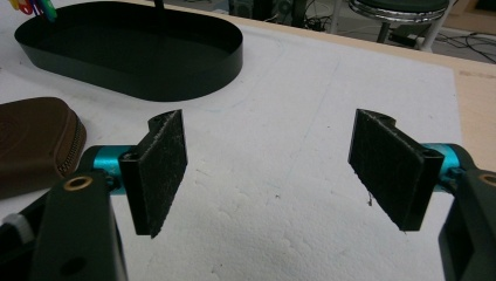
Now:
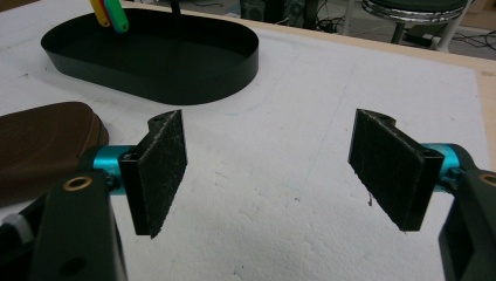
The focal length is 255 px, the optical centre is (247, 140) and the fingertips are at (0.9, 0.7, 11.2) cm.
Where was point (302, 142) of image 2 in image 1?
[284, 139]
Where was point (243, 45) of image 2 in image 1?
[227, 41]
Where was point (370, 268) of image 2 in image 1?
[347, 264]
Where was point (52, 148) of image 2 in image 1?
[23, 145]
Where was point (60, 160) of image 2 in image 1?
[32, 158]
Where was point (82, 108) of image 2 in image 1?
[58, 104]
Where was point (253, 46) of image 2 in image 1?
[237, 42]
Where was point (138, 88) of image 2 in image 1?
[119, 84]
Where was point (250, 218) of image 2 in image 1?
[230, 216]
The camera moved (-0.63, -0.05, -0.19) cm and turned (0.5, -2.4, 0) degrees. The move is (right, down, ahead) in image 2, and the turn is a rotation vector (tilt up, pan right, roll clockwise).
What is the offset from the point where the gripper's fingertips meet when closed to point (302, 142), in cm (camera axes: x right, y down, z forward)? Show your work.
Match in image 1: (284, 139)
Lens distortion: small
Without the rotation = (284, 139) rotated by (-0.5, 2.4, 0) degrees = (295, 141)
Parallax in x = 295 − 302 = -7 px, too small to triangulate
Estimated depth ≈ 21.8 cm
Right of the camera = (x − centre x) × depth ÷ focal length = (302 − 247) × 21.8 ÷ 255 = 4.7 cm
Down from the camera = (y − centre y) × depth ÷ focal length = (142 − 140) × 21.8 ÷ 255 = 0.2 cm
From the fingertips = (right, down, depth) − fingertips = (4.7, 0.2, 21.8) − (0.9, 0.7, 11.2) = (3.8, -0.5, 10.6) cm
Is that point where the fingertips would close? no
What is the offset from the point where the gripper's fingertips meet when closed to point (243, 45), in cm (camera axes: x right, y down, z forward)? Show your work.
Match in image 1: (227, 41)
Lens distortion: small
Without the rotation = (227, 41) rotated by (-0.5, 2.4, 0) degrees = (238, 44)
Parallax in x = 238 − 243 = -5 px, too small to triangulate
Estimated depth ≈ 33.8 cm
Right of the camera = (x − centre x) × depth ÷ focal length = (243 − 247) × 33.8 ÷ 255 = -0.5 cm
Down from the camera = (y − centre y) × depth ÷ focal length = (45 − 140) × 33.8 ÷ 255 = -12.6 cm
From the fingertips = (right, down, depth) − fingertips = (-0.5, -12.6, 33.8) − (0.9, 0.7, 11.2) = (-1.4, -13.3, 22.6) cm
Is that point where the fingertips would close? no
